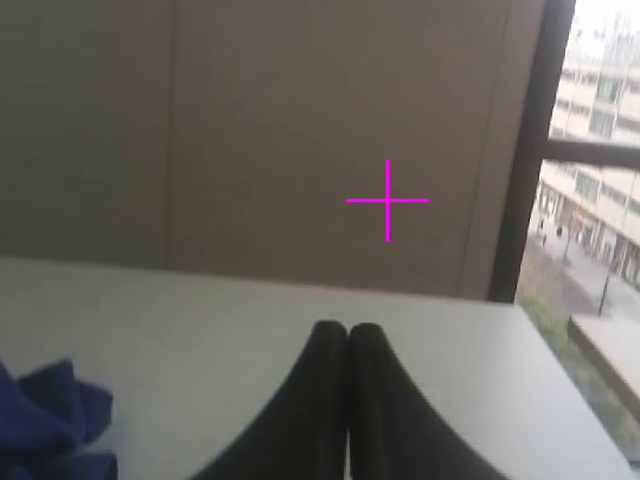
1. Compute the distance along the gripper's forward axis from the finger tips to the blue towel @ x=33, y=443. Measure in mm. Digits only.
189
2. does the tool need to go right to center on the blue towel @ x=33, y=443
no
